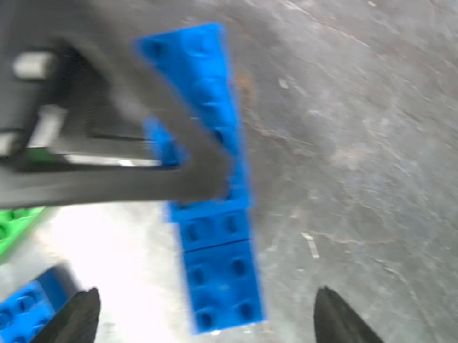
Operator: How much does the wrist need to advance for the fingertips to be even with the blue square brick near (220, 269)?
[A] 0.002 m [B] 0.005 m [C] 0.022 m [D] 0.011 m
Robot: C
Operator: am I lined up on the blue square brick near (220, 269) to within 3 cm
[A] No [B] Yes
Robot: B
